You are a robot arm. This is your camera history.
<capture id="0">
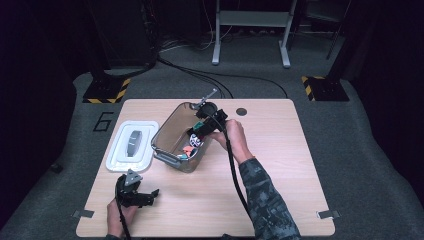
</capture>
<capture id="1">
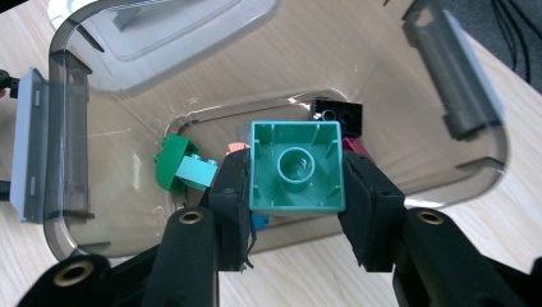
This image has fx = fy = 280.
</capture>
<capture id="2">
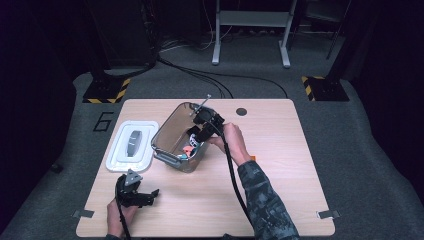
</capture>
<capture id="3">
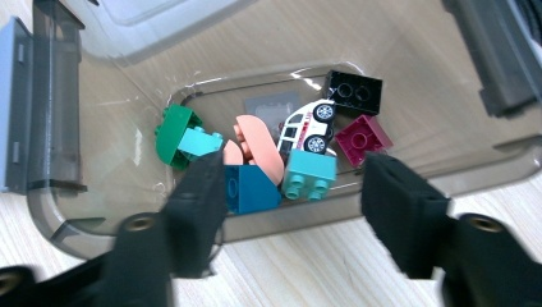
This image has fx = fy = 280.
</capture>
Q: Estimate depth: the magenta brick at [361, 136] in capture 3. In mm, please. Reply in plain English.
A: Maybe 235 mm.
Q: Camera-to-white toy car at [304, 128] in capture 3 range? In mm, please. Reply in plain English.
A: I'd estimate 214 mm.
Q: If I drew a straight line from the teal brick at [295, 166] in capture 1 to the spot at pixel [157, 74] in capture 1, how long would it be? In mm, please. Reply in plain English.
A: Close to 245 mm.
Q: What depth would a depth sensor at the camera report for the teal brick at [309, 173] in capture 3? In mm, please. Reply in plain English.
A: Roughly 182 mm from the viewpoint.
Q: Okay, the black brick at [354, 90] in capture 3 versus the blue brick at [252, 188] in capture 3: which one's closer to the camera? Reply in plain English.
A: The blue brick is nearer.
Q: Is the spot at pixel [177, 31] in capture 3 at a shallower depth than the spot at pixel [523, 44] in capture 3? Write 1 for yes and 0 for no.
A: 0
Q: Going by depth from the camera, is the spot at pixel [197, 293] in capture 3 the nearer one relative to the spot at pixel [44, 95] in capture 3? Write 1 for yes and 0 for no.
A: 0
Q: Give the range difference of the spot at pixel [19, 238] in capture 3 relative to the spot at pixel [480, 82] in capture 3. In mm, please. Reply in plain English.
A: Around 72 mm deeper.
